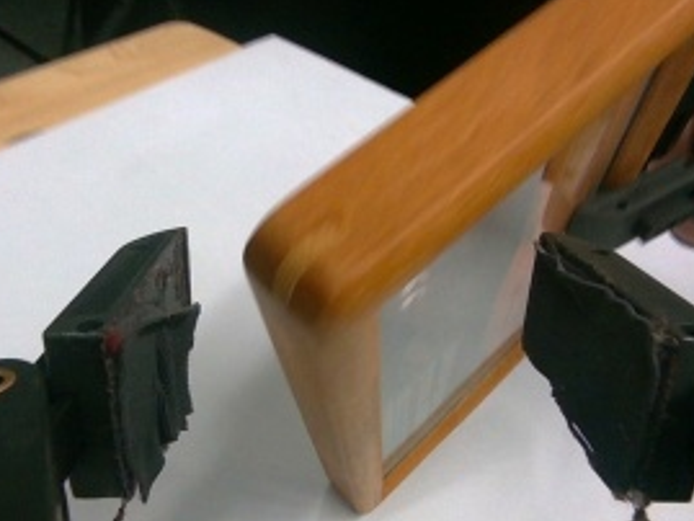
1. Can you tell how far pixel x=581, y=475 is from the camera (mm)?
266
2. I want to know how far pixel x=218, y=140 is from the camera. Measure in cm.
37.9
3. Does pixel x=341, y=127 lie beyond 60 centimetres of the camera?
No
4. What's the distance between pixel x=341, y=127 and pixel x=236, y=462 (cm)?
28.7
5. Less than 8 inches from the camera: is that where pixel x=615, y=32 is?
Yes
